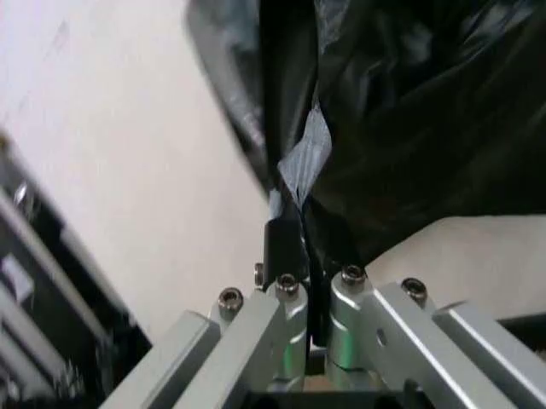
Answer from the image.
Roughly how far is pixel 506,227 from pixel 95,67 in the actual scene?
[1] 660 mm [2] 176 mm [3] 1281 mm [4] 340 mm
[1] 660 mm
How far is it from pixel 231,162 over to pixel 484,303?
[1] 928 mm [2] 286 mm [3] 423 mm [4] 627 mm
[3] 423 mm
Which is farther away in this picture, pixel 171,267 or pixel 231,162?
[1] pixel 231,162 [2] pixel 171,267
[2] pixel 171,267
Is pixel 40,66 in front of pixel 484,303, as seen from the camera?
[1] Yes [2] No
[2] No
Which one's further back, pixel 95,67 or pixel 506,227?
[1] pixel 95,67 [2] pixel 506,227
[1] pixel 95,67
Pixel 493,277 is how far from the camera?
[1] 391 mm [2] 2802 mm [3] 1454 mm [4] 754 mm
[1] 391 mm
